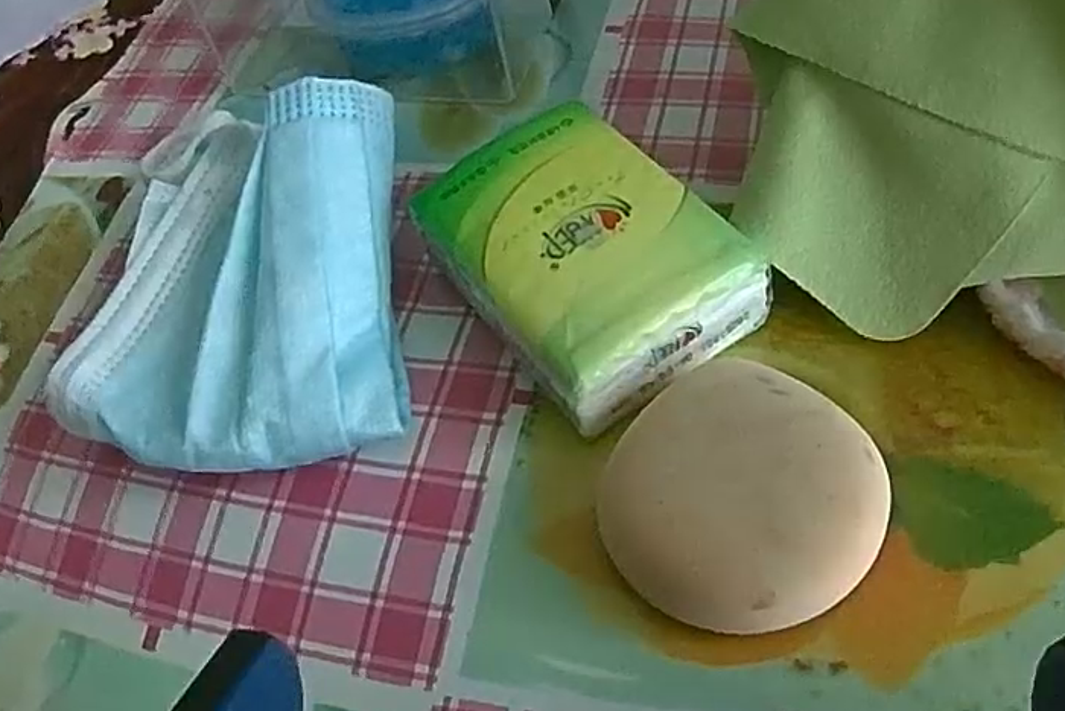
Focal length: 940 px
**Should I tell a person facing the camera to turn to their left from the face mask to find the round beige sponge?**
yes

**To start with the leftmost of the two items in the image, which should the arm pick up, the face mask or the round beige sponge?**
the face mask

